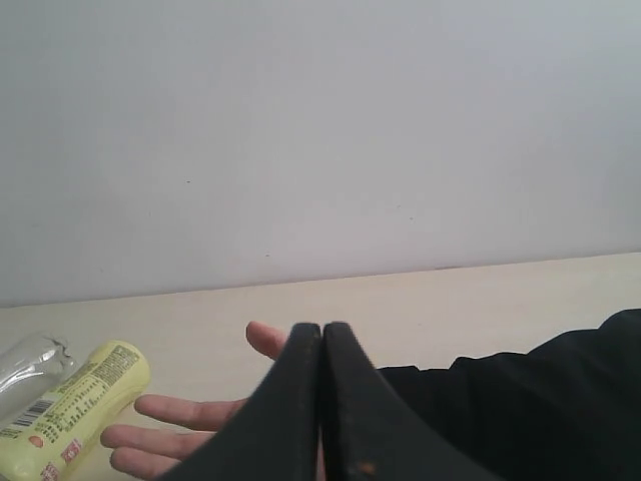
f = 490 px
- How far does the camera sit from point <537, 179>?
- About 664mm
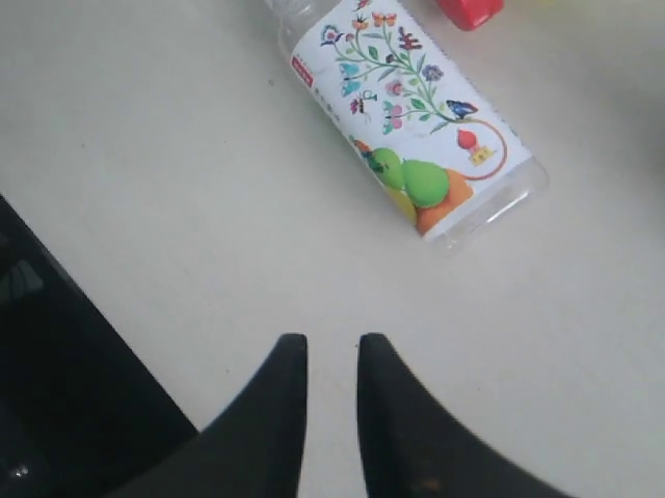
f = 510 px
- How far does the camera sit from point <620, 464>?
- About 260mm
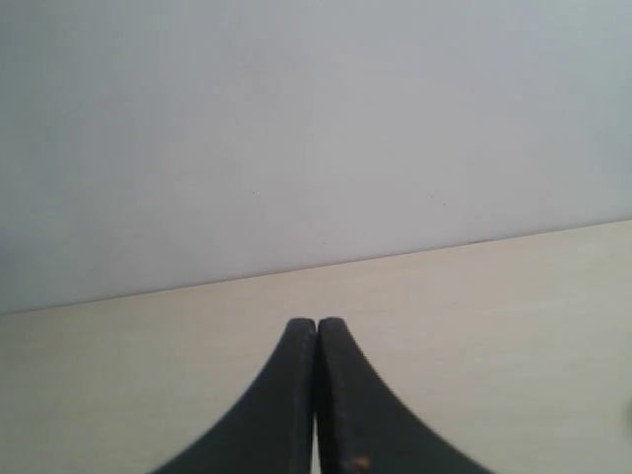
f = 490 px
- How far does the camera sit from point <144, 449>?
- About 630mm
